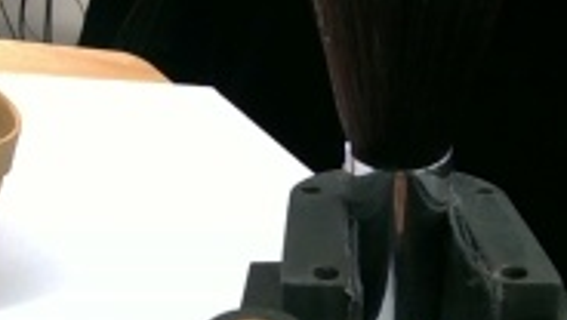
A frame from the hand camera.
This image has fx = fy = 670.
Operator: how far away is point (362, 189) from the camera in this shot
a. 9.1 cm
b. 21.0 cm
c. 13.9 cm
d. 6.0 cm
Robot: a
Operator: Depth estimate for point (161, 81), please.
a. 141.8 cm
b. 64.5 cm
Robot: b
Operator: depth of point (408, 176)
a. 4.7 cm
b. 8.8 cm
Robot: b
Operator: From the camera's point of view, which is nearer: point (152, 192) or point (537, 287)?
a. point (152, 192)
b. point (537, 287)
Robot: b
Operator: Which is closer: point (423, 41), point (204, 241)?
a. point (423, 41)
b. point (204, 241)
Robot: a
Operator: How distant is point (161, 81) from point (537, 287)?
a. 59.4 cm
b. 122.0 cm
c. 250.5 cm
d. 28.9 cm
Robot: a
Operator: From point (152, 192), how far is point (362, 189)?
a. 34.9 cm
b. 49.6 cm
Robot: a
